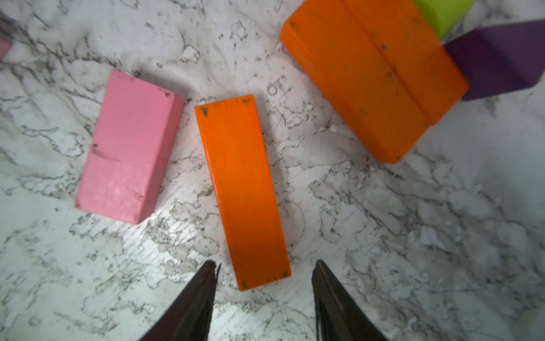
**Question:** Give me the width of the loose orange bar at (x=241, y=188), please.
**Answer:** I'd put it at 1.1 in.

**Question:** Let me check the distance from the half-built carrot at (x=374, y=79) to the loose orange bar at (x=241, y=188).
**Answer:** My estimate is 3.3 in.

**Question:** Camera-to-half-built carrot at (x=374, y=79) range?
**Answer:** Roughly 3.8 in.

